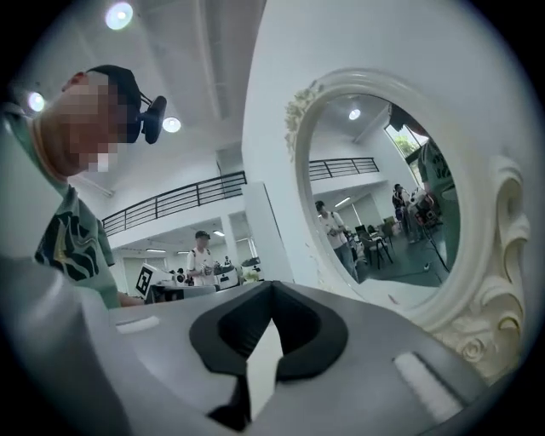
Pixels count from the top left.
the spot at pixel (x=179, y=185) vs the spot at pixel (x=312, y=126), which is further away spot at pixel (x=179, y=185)
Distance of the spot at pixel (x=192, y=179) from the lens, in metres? 3.65
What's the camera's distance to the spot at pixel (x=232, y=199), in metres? 3.49
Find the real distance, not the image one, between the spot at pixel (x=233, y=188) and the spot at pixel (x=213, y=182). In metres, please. 0.70
